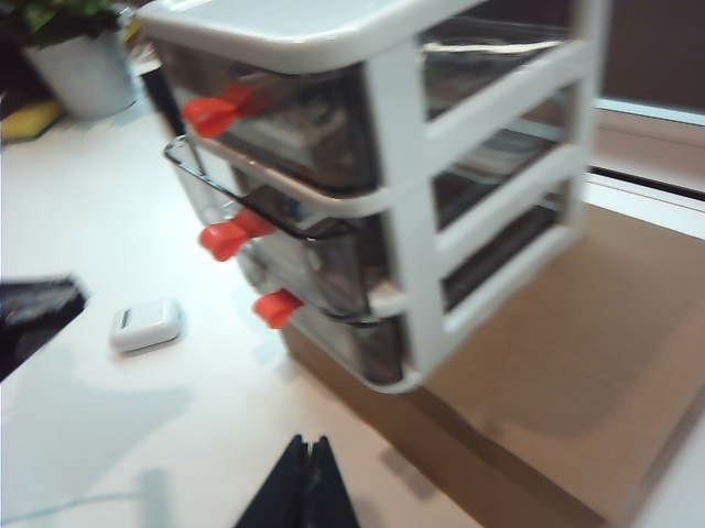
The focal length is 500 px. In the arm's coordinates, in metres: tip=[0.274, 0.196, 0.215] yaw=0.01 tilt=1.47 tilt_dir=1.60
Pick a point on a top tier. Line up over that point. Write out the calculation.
Top tier: at (278, 35)
Going straight down, the gripper lands: below the image
Offset right in the image ≈ -0.011 m
Offset up in the image ≈ 0.104 m
Image right, in the arm's axes = (cos(yaw), sin(yaw)) = (cos(0.01), sin(0.01)) = (1.000, 0.010)
Image up, in the arm's axes = (-sin(yaw), cos(yaw)) = (-0.010, 1.000)
Move = offset right × image right + offset up × image up = -0.011 × (1.000, 0.010) + 0.104 × (-0.010, 1.000) = (-0.012, 0.104) m
New position = tip + move = (0.274, 0.196) + (-0.012, 0.104) = (0.262, 0.300) m
Length of the move = √((-0.012)² + 0.104²) = 0.105 m
Lined up to begin with (within 0.02 m)? 0.105 ≥ 0.02, so no
